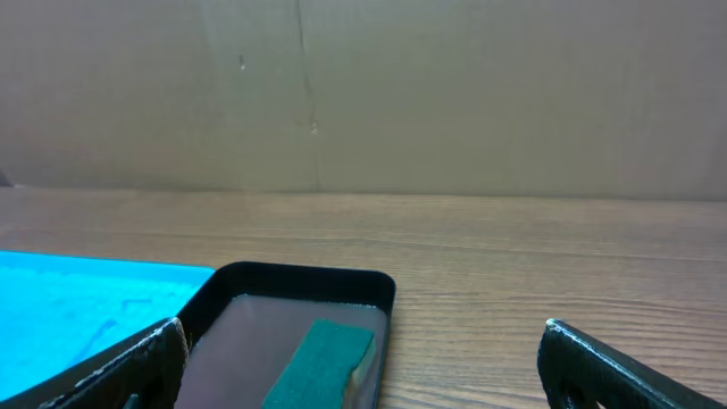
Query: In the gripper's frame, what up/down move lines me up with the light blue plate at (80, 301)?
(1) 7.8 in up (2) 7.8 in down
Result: 2
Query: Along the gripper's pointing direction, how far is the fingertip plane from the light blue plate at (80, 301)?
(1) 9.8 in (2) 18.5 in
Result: 1
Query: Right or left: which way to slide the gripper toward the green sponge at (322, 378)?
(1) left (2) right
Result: 1
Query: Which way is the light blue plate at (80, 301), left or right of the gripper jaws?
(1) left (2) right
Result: 1
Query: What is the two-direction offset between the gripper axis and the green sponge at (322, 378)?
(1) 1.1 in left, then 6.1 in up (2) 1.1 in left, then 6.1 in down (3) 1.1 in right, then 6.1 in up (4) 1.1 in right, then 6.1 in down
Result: 2
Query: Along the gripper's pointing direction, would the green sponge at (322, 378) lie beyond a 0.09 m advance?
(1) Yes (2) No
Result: 1
